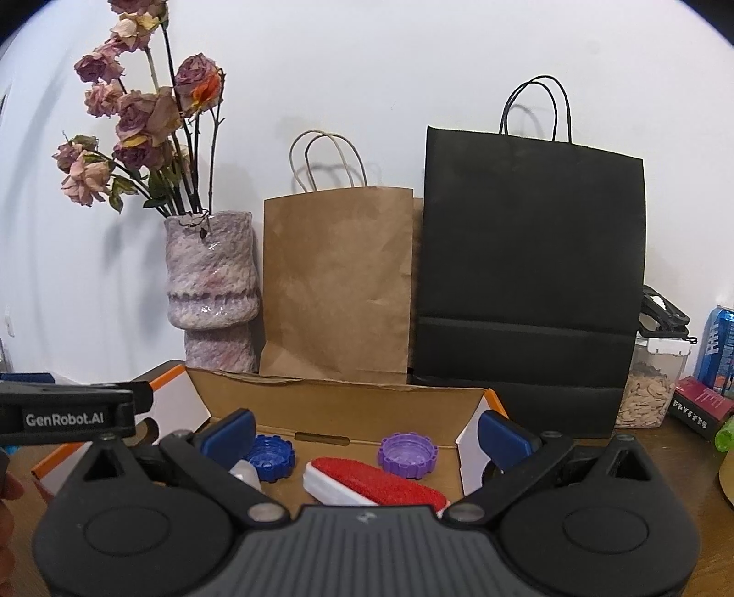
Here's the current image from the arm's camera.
Query: closer to camera: the blue ribbed cap @ <271, 457> or the red-and-white brush @ <371, 481>?
Result: The red-and-white brush.
Query: How far does the camera sit from the purple ribbed cap @ <408, 454> in mm? Roughly is fine.
Result: 291 mm.
Query: Please estimate how far the blue ribbed cap @ <271, 457> lies from the red-and-white brush @ <371, 481>. Give it in mm. Roughly is fine.
Result: 112 mm.
Query: Say the depth of the black paper bag @ <532, 285>. Give it in mm. Roughly is fine.
Result: 314 mm.
Query: So is point <360, 530> further from the camera than 110 mm, would you say? True or false?
Result: False.
Query: Point <536, 192> closer than 600 mm to the lens? True or false?
Result: True.
Query: Need to know how much deeper point <264, 359> is than point <550, 419>. Give it in mm. Roughly is fine.
Result: 124 mm.
Query: What is the distance between the camera and point <393, 101> in mm? Roughly is fine.
Result: 386 mm.
